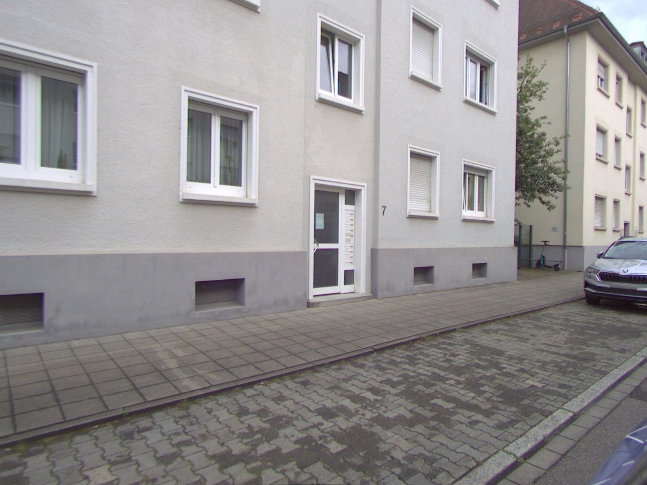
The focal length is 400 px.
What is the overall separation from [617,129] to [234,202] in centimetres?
2147

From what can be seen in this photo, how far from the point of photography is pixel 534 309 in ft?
27.4

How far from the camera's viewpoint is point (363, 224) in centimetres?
849

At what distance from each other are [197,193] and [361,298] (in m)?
3.95

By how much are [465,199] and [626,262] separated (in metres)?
3.94

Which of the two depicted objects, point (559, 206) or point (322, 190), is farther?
point (559, 206)

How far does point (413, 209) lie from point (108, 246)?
6564 mm

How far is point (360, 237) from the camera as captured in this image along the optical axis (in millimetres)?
8503

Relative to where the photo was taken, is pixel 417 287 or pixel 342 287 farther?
pixel 417 287

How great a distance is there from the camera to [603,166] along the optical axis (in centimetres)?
1881

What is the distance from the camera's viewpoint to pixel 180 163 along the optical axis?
18.8 ft

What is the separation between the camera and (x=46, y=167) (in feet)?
16.0

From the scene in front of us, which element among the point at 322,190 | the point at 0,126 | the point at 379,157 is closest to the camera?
the point at 0,126

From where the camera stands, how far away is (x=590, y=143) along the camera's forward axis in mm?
17525

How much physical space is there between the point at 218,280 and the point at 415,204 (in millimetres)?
5303

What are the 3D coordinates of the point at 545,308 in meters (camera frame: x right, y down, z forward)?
(4.72, 1.36, 8.65)

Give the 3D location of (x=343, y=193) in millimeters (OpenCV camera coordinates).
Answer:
(421, -985, 8345)

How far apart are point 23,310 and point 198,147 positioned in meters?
3.19

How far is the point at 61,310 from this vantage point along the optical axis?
475 centimetres

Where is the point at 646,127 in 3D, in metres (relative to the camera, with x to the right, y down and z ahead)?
(19.04, -6.52, 23.93)

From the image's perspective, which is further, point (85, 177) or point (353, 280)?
point (353, 280)

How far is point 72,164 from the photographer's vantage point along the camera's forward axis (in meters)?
5.13

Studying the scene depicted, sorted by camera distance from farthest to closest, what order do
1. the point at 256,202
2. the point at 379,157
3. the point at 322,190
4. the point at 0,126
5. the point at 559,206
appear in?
the point at 559,206 → the point at 379,157 → the point at 322,190 → the point at 256,202 → the point at 0,126
